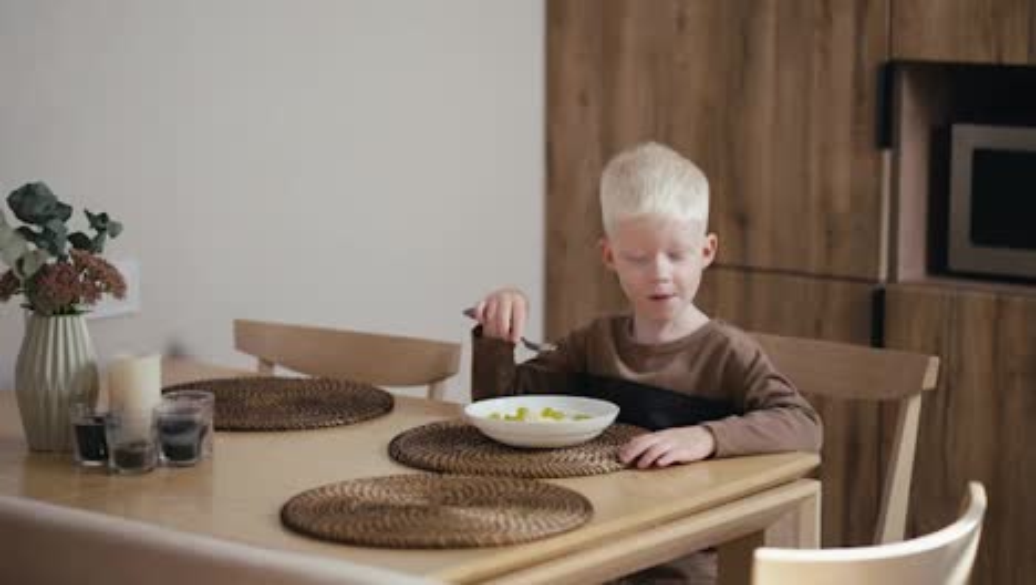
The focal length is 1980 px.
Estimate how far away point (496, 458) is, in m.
2.387
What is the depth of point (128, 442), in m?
2.354
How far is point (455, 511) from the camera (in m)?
2.129
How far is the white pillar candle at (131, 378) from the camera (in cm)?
236.1
